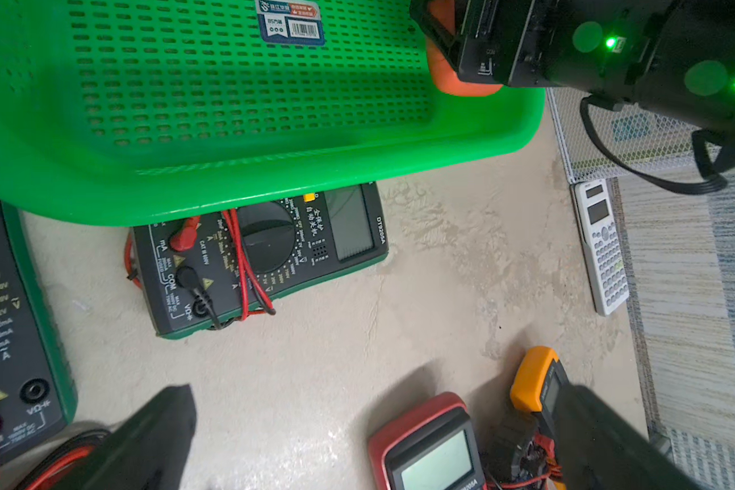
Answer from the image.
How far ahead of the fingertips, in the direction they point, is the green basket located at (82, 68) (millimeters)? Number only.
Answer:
157
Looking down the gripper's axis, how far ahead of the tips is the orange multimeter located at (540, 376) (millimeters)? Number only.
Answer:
193
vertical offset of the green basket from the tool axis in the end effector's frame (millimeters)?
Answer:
47 up
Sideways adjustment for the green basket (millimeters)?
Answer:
165 left
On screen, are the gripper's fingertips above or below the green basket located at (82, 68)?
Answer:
below
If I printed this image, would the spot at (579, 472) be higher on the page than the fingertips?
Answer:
no
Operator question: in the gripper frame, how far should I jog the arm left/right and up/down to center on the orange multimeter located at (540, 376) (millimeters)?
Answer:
161 right / 236 down
